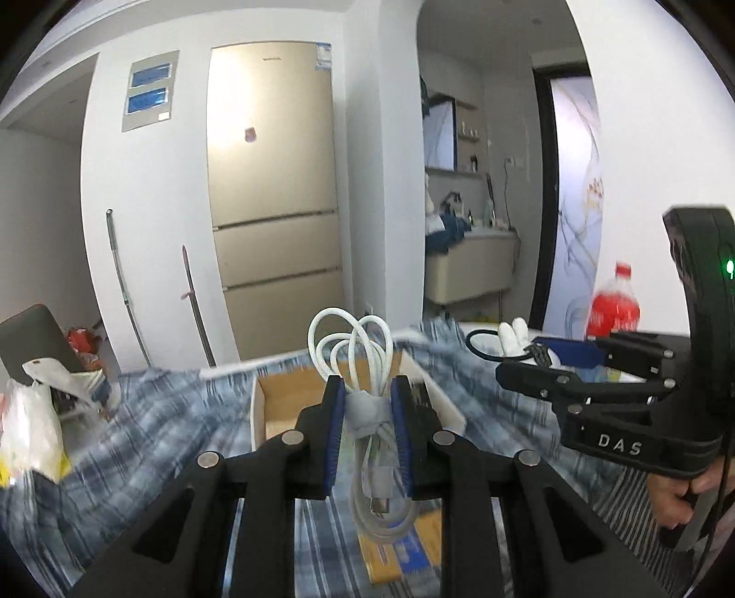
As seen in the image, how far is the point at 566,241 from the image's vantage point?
5.180 ft

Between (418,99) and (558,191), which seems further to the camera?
(558,191)

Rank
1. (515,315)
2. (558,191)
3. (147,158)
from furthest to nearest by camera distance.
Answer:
(515,315) > (558,191) > (147,158)

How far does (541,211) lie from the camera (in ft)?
5.471

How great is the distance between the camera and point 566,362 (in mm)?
159

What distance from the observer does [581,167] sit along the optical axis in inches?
50.71

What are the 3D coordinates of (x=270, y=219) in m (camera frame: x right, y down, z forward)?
(-0.384, -0.360, 1.031)

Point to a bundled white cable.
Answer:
(363, 414)

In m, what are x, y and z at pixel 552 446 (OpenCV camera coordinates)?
(0.227, 0.167, 0.262)

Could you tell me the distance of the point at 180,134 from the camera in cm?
107.2

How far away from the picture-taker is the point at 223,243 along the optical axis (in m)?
0.985

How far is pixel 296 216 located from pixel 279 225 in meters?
0.081

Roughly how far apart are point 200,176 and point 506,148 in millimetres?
2142

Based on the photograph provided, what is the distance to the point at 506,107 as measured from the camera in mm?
1597

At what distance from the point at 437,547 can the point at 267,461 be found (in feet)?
0.715

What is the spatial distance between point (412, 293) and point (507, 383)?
1402 millimetres

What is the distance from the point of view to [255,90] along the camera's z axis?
31.55 inches

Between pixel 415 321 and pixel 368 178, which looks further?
pixel 415 321
